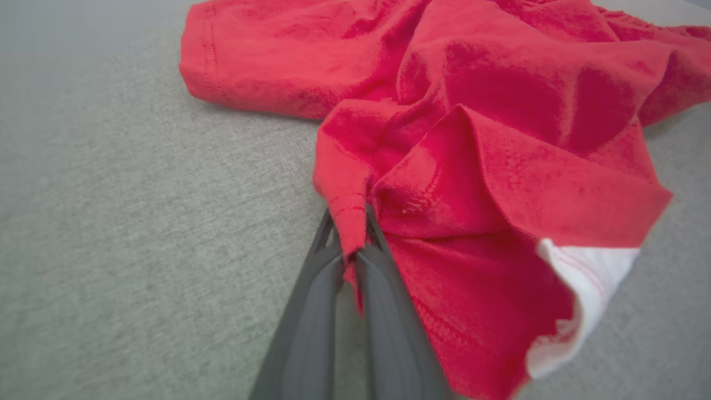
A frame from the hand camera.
- Is pixel 256,118 out past 6 cm from the camera?
= Yes.
- between pixel 151,125 and pixel 115,64 which is further from camera
= pixel 115,64
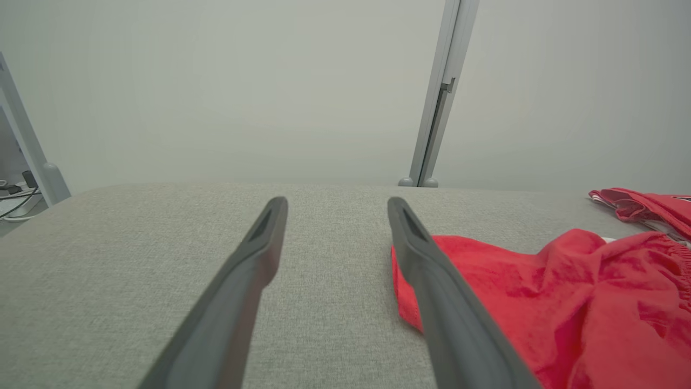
- Is pixel 527,178 out past 30 cm from the camera?
= Yes.
- between the garment near 540,292 and pixel 235,188 which is further from camera
= pixel 235,188
